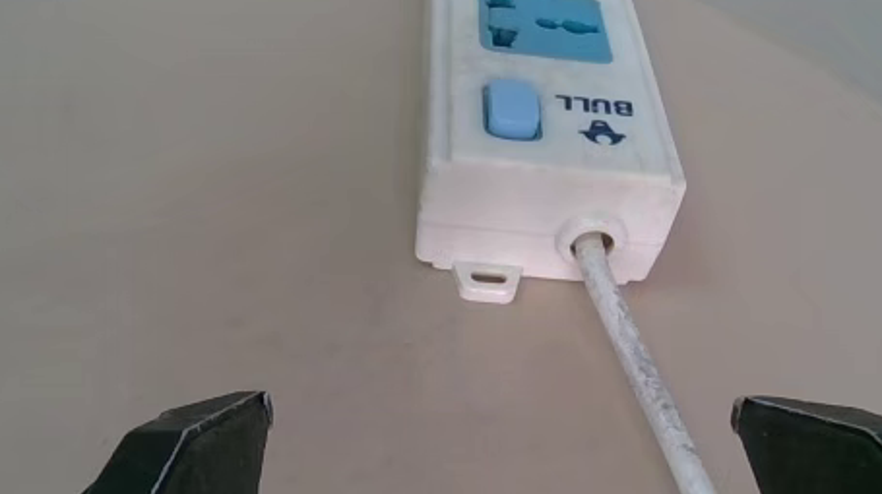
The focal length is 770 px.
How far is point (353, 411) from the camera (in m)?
0.172
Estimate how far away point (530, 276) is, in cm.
19.7
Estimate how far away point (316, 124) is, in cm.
23.2
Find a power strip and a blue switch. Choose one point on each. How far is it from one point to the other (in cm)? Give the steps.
Power strip: at (551, 140), depth: about 17.7 cm
Blue switch: at (512, 101), depth: about 17.8 cm
Difference across the image: about 1.3 cm
Depth difference = 17.8 - 17.7 = 0.1 cm
Distance = sqrt(difference across the image^2 + depth difference^2) = sqrt(1.3^2 + 0.1^2) = 1.3 cm
